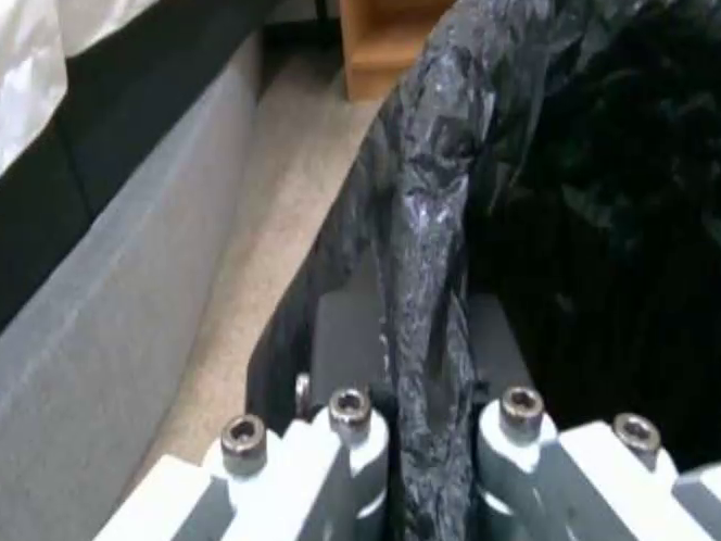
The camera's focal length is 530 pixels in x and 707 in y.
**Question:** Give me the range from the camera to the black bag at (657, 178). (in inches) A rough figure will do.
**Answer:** ~7 in

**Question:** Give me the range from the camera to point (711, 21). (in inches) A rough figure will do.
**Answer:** ~6 in

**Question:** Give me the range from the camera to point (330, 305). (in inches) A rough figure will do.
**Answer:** ~5 in

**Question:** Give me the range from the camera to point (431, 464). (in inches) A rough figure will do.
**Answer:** ~4 in

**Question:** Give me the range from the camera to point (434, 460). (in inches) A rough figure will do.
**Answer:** ~4 in

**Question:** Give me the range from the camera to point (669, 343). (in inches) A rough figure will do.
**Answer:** ~8 in

